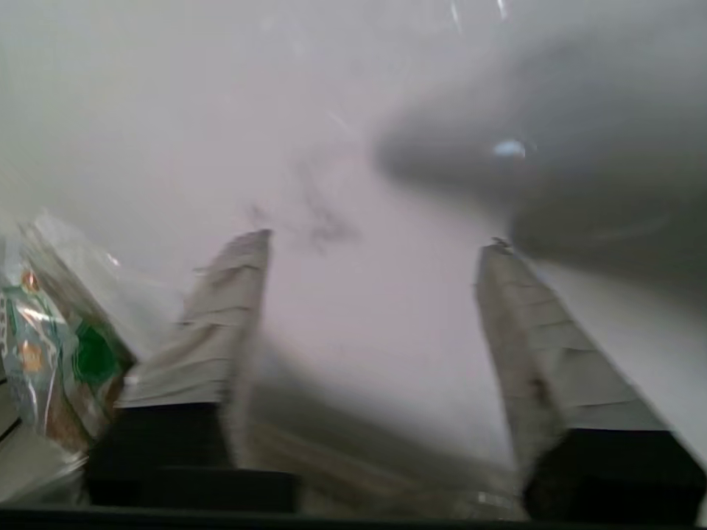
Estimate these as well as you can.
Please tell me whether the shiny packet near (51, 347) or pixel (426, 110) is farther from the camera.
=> The shiny packet near (51, 347).
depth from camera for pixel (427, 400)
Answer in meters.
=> About 0.208 m.
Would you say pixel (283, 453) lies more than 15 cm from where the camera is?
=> Yep.
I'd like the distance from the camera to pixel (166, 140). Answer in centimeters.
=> About 19.6 cm.
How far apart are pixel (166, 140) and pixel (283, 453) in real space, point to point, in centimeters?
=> About 26.1 cm.
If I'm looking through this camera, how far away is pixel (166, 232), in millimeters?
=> About 251 mm.
